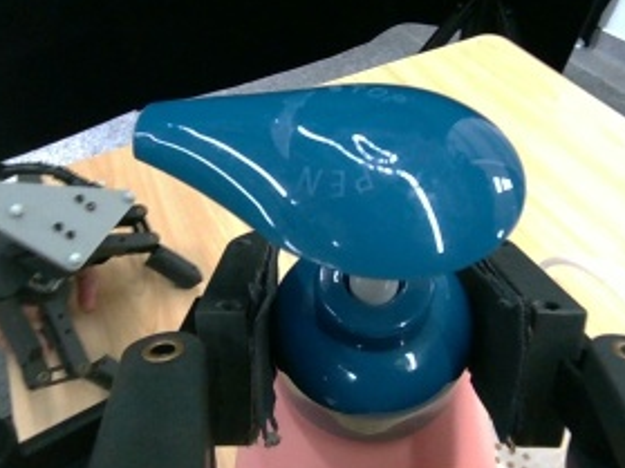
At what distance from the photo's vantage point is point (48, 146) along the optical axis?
140.8 centimetres

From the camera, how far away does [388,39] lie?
1731 mm

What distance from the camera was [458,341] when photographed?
3.34 inches

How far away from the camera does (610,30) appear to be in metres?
1.659

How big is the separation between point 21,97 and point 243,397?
4.310ft

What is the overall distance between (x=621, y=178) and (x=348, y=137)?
0.469 m

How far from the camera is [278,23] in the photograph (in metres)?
1.398

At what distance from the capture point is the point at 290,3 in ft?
4.522

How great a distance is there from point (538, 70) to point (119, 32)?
0.995 m

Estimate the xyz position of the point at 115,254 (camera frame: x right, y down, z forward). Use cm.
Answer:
(-13.5, 1.4, 33.8)

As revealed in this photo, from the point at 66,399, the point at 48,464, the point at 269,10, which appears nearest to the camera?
the point at 48,464

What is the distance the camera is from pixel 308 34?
1.475m

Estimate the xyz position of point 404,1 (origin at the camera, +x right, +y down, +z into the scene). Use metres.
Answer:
(0.303, -0.767, 1.598)

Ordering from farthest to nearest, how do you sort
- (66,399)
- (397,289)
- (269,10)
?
(269,10) > (66,399) > (397,289)

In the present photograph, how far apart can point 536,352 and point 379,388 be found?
0.082ft

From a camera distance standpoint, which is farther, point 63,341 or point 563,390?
point 63,341

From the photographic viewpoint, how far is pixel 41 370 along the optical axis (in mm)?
277

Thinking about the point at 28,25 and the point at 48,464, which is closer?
the point at 48,464

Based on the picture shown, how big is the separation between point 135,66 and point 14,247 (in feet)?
3.652

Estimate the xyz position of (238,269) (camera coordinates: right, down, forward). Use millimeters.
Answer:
(-13, 6, 86)

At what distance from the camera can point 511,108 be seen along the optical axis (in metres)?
0.508

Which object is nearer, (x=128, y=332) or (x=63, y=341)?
(x=63, y=341)

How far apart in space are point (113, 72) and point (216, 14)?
30.3 centimetres
